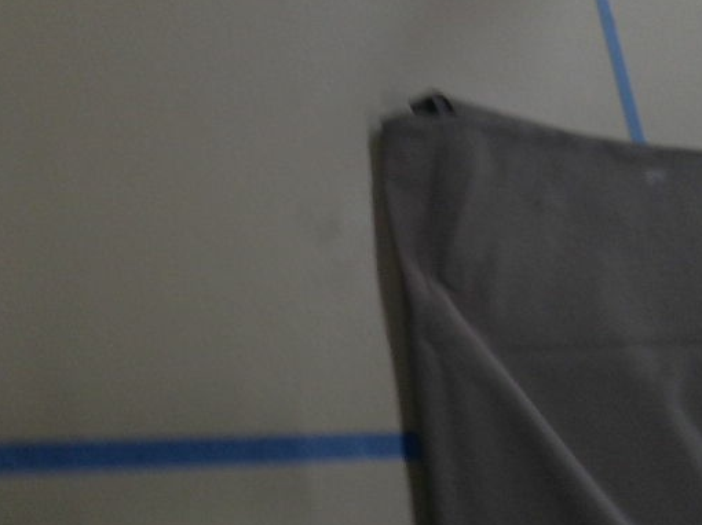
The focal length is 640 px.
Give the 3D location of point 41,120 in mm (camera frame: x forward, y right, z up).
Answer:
(231, -110, 51)

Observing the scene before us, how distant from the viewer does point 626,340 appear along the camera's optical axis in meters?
0.284

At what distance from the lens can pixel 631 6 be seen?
381 mm

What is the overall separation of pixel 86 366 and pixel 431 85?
19.3cm

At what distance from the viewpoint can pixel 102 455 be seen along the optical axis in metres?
0.198

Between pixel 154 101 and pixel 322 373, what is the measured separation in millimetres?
123

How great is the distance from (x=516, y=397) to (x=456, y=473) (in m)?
0.040

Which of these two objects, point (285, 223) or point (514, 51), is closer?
point (285, 223)

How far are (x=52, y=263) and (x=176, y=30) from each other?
111mm

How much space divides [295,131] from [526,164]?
0.366 ft

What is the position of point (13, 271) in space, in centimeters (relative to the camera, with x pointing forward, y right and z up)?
(20.9, -10.9, -0.3)

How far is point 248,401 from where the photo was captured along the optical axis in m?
0.219

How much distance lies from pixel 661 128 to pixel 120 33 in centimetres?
27.9

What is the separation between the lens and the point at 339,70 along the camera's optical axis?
0.286 meters

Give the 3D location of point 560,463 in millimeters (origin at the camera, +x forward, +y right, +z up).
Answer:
(246, 82, -78)

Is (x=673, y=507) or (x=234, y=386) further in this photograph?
(x=673, y=507)

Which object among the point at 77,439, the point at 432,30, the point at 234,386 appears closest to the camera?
the point at 77,439

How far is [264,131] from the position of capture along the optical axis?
26.1cm

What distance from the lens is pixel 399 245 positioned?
10.26 inches

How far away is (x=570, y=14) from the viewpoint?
1.175 ft

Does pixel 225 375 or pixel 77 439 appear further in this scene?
pixel 225 375

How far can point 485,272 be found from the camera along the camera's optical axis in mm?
267

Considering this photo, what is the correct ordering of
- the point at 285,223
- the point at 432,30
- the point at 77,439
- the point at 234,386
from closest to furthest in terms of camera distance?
the point at 77,439, the point at 234,386, the point at 285,223, the point at 432,30
